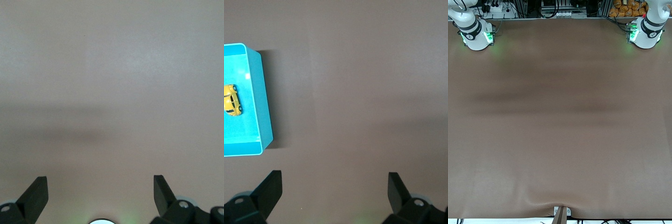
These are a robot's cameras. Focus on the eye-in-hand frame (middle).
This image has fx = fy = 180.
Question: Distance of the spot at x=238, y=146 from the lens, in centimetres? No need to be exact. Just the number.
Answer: 63

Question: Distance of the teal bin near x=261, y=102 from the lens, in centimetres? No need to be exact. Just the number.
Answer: 58

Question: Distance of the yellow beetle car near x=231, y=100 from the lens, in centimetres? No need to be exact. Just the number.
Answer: 60

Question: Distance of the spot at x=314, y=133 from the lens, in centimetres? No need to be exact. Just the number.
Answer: 63

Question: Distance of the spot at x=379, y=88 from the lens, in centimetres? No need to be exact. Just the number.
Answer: 59

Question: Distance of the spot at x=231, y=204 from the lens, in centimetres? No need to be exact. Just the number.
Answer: 11

